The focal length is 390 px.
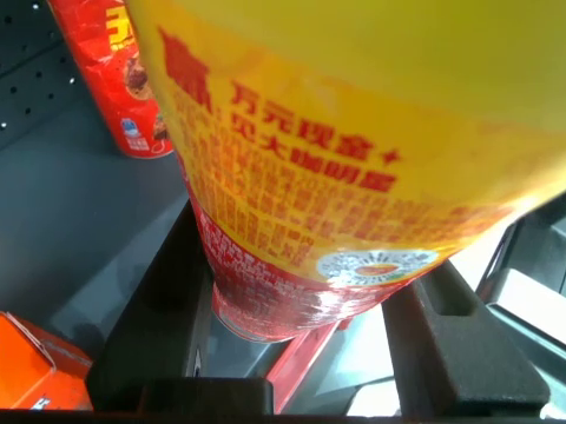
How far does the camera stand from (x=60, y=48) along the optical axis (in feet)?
1.023

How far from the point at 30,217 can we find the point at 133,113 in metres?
0.114

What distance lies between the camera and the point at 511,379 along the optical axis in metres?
0.069

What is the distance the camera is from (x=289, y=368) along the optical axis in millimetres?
244

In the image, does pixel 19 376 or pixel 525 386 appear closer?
pixel 525 386

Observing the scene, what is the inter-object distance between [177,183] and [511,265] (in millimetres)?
366

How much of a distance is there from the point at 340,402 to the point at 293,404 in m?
0.031

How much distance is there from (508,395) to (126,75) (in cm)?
26.4

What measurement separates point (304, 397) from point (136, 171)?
218 millimetres

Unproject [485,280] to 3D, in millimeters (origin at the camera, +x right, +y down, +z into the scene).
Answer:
(228, 78, 449)

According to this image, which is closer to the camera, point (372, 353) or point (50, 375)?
point (50, 375)

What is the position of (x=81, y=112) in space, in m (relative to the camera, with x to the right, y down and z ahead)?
(-0.186, -0.093, 0.349)

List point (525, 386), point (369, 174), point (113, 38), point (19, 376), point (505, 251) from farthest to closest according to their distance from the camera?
point (505, 251) → point (113, 38) → point (19, 376) → point (525, 386) → point (369, 174)

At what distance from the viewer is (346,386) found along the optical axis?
24.9cm

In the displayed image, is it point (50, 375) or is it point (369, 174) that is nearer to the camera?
point (369, 174)

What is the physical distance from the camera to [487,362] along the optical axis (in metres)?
0.071

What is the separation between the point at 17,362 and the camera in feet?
0.476

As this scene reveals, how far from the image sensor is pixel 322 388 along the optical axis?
244mm

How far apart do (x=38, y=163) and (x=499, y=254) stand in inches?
19.15

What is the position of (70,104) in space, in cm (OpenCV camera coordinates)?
(-19.7, -10.0, 34.8)

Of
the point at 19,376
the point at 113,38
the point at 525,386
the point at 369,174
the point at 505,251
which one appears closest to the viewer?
the point at 369,174

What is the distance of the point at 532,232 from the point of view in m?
0.461

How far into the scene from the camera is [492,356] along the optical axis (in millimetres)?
72
